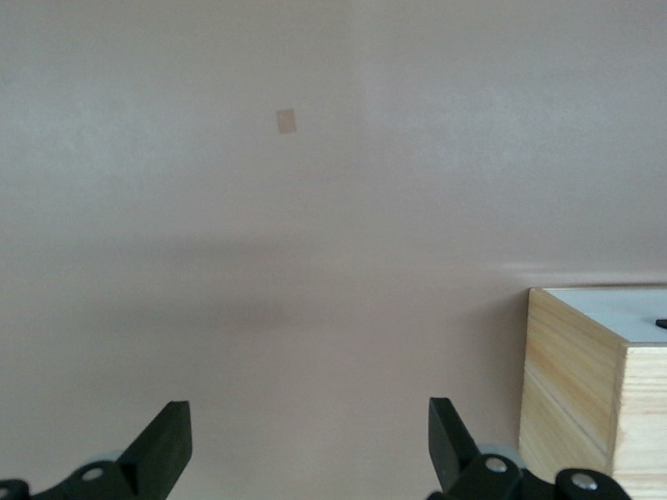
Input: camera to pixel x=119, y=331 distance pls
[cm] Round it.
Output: Looks like 58 cm.
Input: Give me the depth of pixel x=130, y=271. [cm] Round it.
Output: Around 56 cm.
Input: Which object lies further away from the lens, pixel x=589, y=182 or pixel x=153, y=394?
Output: Pixel x=153, y=394 is farther.
